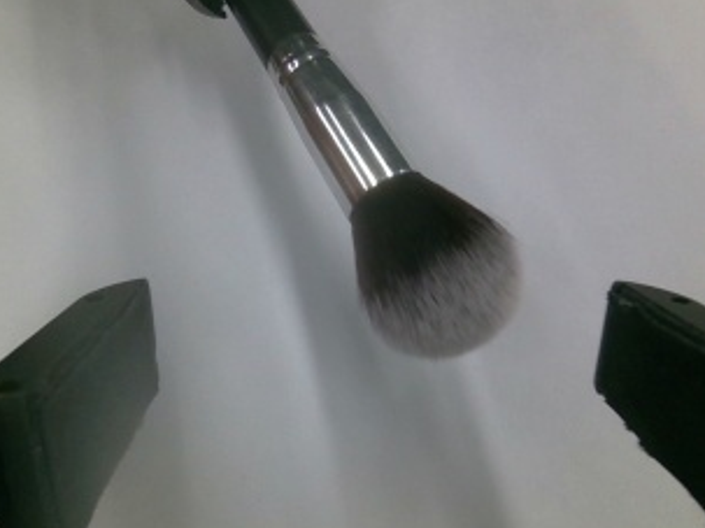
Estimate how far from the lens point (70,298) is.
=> 171 millimeters from the camera.
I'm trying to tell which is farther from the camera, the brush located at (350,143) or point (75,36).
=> Point (75,36).
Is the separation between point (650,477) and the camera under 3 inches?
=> No
